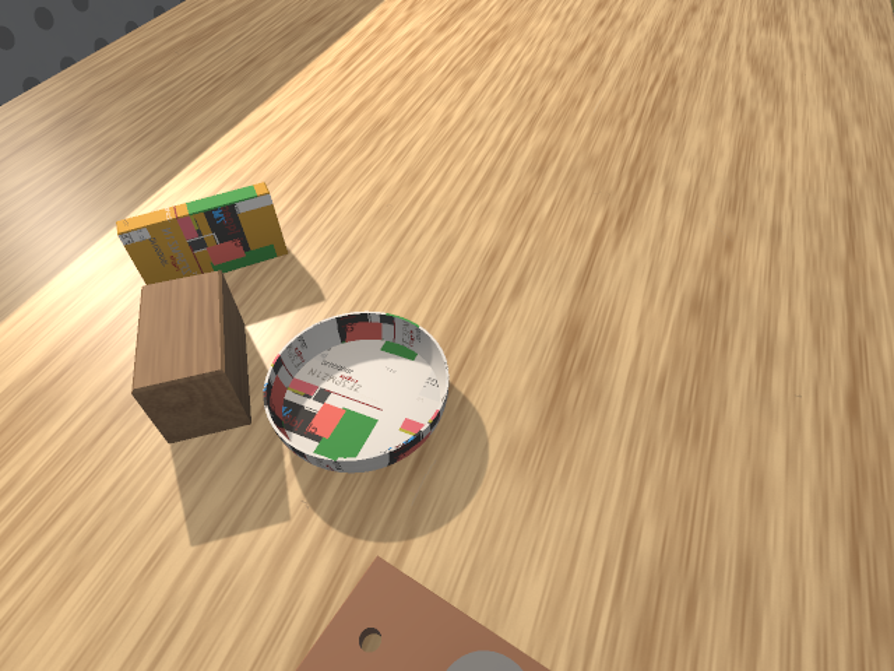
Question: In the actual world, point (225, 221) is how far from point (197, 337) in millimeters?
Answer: 100 millimeters

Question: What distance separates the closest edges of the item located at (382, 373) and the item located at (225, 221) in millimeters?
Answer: 90 millimeters

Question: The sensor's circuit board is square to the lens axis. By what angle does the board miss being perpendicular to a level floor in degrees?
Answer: 49°

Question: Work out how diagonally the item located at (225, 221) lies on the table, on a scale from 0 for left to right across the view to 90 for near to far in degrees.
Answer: 24°

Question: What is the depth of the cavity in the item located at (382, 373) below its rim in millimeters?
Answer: 18 millimeters

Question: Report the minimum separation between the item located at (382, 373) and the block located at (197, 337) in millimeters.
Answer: 12 millimeters

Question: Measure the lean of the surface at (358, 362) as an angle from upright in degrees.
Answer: 90°

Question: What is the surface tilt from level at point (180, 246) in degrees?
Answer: 90°

